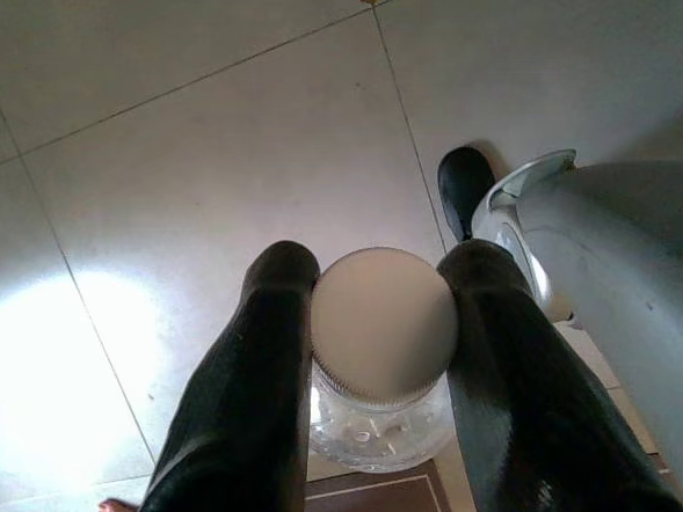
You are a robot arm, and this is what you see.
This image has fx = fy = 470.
The depth of the tiled floor at [201, 145] is 630 mm.
Seen from the camera, the round white lid at [384, 324] lies at a depth of 82 mm.
When point [306, 33] and point [41, 251] are compared by camera distance, the farther is point [41, 251].
The z-distance from the camera to point [96, 66] is 622 mm.
The vector from the tiled floor at [201, 145] to point [380, 331] has a length of 604 mm.
The image puts point [380, 331] at a depth of 82 mm.
